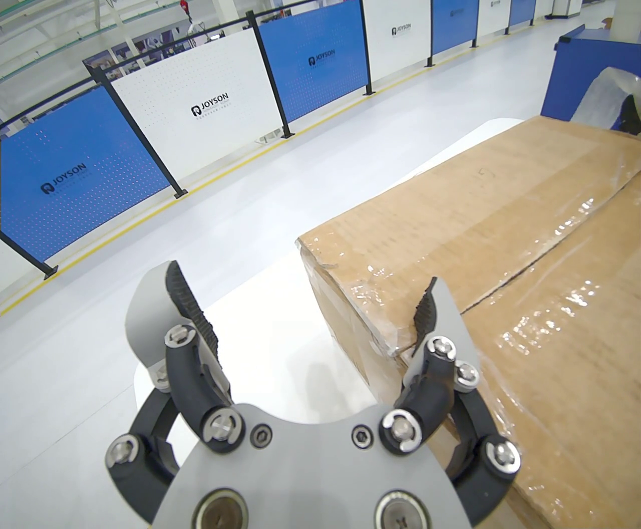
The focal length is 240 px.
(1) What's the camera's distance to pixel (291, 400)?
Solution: 26.4cm.
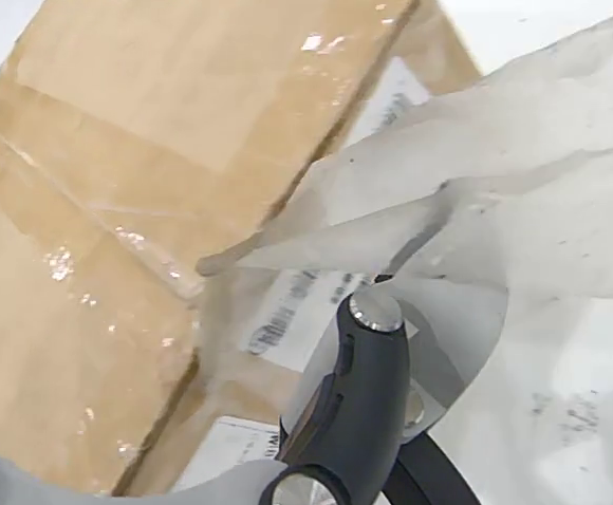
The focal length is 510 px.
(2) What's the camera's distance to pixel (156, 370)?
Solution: 16.9cm.
